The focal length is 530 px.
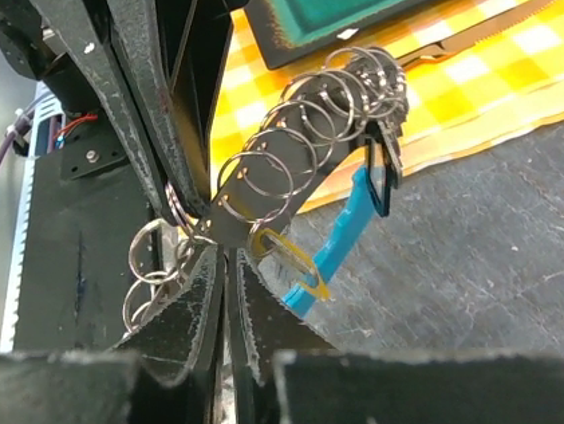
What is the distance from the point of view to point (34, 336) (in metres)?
0.368

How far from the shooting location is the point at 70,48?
0.133m

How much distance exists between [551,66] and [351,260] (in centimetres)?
19.2

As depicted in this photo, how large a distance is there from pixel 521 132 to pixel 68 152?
0.364 meters

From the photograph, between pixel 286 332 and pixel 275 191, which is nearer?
pixel 286 332

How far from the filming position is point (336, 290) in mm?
326

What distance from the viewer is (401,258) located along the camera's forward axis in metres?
0.326

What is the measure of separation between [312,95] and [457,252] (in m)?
0.192

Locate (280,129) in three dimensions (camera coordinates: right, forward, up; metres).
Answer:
(-0.001, 0.158, 0.025)

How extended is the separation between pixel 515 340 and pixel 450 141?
0.133m

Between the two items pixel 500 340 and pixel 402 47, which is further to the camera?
pixel 402 47

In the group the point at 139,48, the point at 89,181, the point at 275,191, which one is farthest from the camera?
the point at 89,181

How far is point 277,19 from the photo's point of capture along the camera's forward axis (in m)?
0.463

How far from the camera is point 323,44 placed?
41.8 centimetres

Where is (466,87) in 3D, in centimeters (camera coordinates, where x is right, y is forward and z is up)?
(12.9, 37.6, 8.7)

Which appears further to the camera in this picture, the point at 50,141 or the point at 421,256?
the point at 50,141

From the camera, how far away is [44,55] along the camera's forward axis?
1.307ft

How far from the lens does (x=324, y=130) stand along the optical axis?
15.9 centimetres

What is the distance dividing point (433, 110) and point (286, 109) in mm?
240

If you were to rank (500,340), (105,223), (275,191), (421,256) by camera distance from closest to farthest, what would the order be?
(275,191), (500,340), (421,256), (105,223)

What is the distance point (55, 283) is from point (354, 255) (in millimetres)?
226

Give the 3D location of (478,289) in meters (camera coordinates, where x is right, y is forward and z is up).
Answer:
(0.109, 0.303, -0.042)

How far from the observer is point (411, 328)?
0.302 meters
